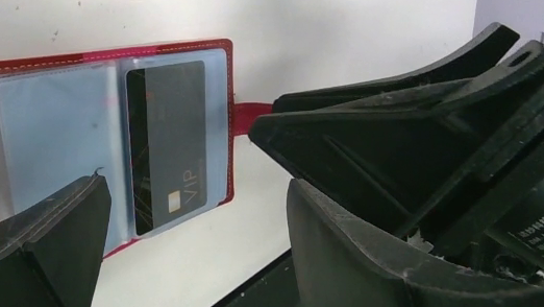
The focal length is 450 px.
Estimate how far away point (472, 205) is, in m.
0.179
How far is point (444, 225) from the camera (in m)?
0.188
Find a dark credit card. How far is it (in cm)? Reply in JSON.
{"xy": [166, 88], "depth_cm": 23.3}
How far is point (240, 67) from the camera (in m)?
0.286
